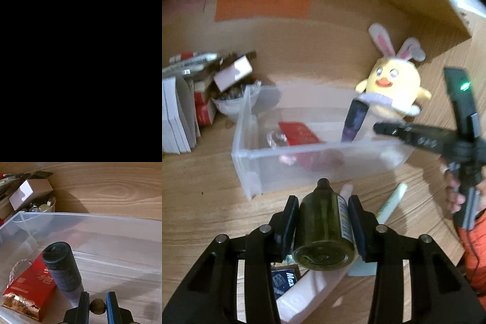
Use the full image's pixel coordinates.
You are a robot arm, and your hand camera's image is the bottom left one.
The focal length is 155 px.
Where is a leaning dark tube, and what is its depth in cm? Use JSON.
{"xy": [63, 270], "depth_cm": 12.5}
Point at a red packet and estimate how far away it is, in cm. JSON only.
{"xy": [33, 285], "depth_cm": 18.7}
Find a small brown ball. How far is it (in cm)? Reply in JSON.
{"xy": [97, 307], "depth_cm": 11.5}
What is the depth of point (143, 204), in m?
0.288
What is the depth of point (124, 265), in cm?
22.5
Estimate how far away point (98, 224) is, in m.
0.201
